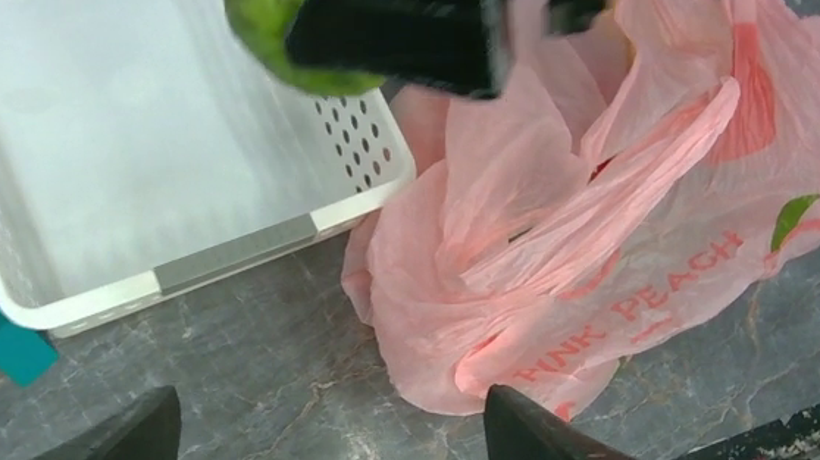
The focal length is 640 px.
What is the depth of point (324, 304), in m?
0.388
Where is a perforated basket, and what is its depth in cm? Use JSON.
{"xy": [146, 171], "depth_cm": 37.7}
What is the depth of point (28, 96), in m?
0.371
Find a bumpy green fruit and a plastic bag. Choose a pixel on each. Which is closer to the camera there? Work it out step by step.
Bumpy green fruit: pixel (259, 9), depth ≈ 20.9 cm
Plastic bag: pixel (622, 190), depth ≈ 24.4 cm
Compare the depths: 20.9 < 24.4
Closer to the camera: bumpy green fruit
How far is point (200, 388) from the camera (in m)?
0.360
